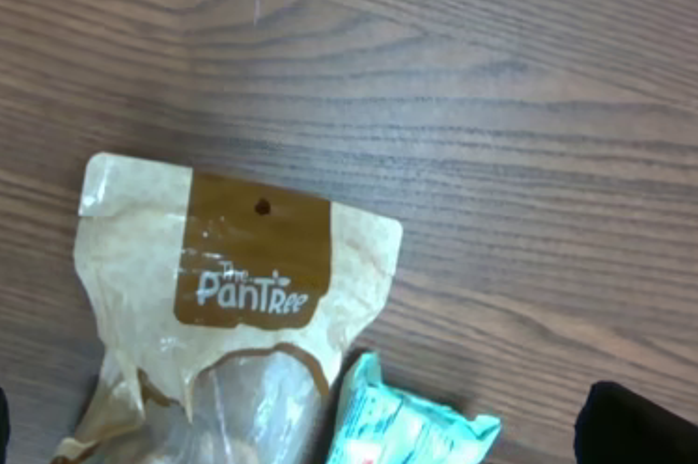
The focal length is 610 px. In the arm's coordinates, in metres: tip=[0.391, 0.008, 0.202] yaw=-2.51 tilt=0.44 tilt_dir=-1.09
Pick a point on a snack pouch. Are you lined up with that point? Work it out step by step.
Snack pouch: pixel (236, 269)
Where the gripper would land: (255, 268)
Offset right in the image ~ -0.008 m
Offset up in the image ~ 0.000 m
Image right, in the arm's axes = (cos(yaw), sin(yaw)) = (cos(-2.51), sin(-2.51)) = (-0.807, -0.590)
Image up, in the arm's axes = (-sin(yaw), cos(yaw)) = (0.590, -0.807)
Move = offset right * image right + offset up * image up = -0.008 * (-0.807, -0.590) + 0.000 * (0.590, -0.807) = (0.006, 0.005) m
Goal = tip + move = (0.391, 0.008) + (0.006, 0.005) = (0.397, 0.013) m
Distance to move = sqrt(0.006**2 + 0.005**2) = 0.008 m
Lined up (within 0.02 m)? 0.008 < 0.02, so yes
